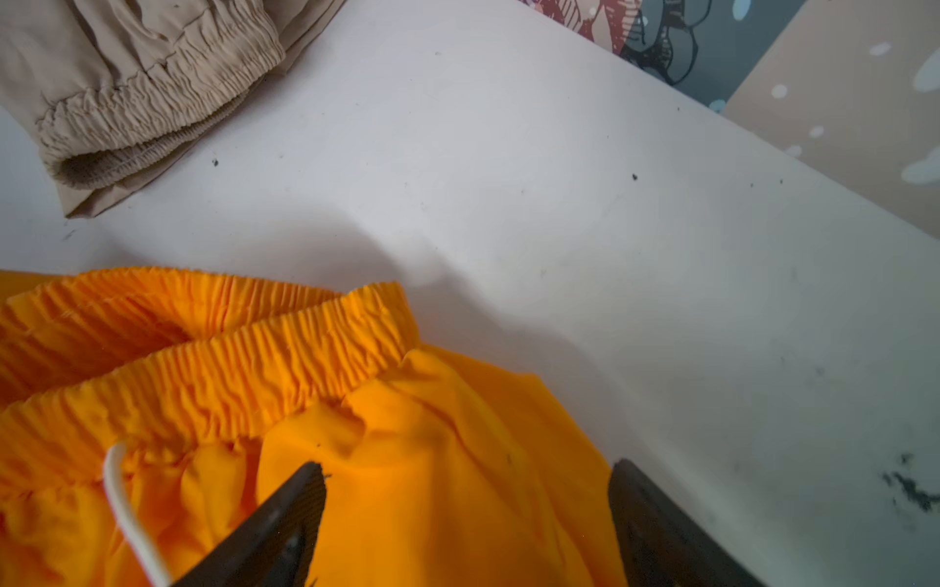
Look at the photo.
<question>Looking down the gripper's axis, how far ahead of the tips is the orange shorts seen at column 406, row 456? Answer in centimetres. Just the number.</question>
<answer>2.3</answer>
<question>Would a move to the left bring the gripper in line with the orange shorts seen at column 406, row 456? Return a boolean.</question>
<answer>true</answer>
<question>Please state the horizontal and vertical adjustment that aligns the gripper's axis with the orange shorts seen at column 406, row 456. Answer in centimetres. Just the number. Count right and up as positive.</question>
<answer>[-2.2, -2.2]</answer>
